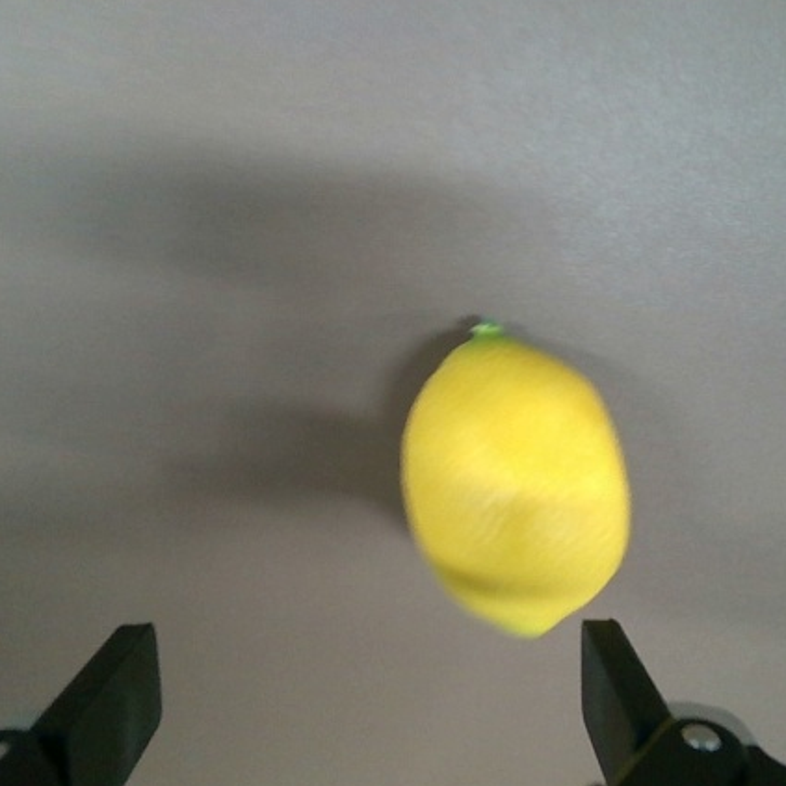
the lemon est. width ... 7.1 cm.
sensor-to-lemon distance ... 18.0 cm.
